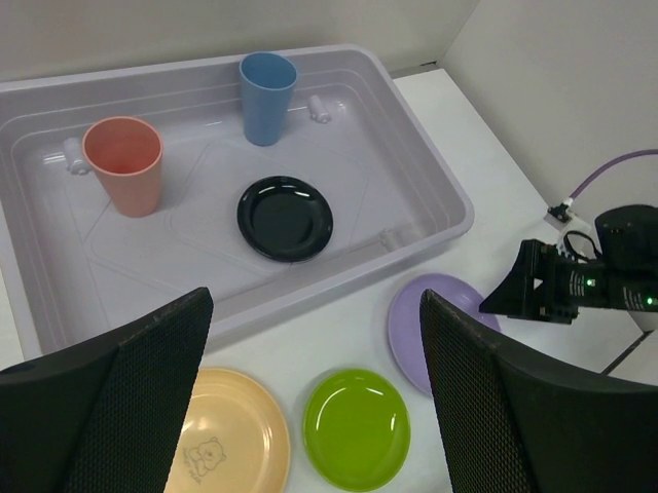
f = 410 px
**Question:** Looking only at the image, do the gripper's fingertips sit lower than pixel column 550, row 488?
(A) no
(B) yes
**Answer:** A

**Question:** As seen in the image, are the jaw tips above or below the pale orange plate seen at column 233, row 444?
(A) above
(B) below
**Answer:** A

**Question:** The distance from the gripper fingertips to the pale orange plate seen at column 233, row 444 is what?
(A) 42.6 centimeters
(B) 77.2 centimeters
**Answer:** A

